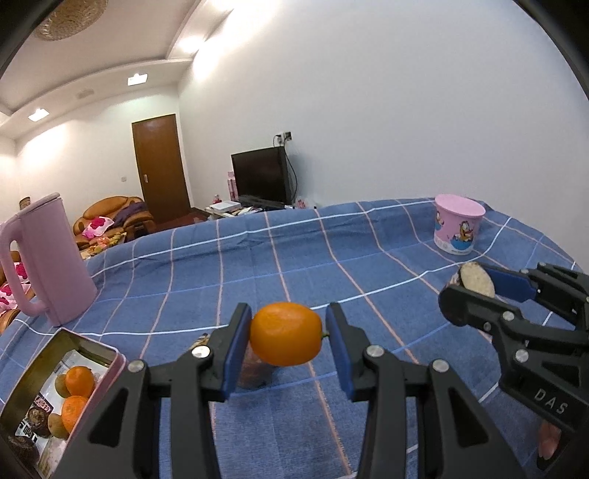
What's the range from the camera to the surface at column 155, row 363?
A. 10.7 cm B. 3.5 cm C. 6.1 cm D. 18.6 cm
D
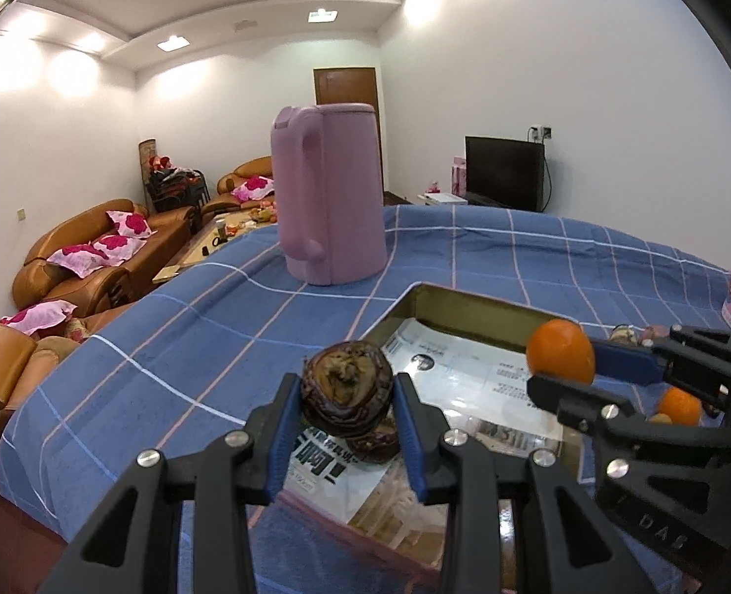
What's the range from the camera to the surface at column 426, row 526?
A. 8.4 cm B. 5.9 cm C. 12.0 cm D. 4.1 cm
C
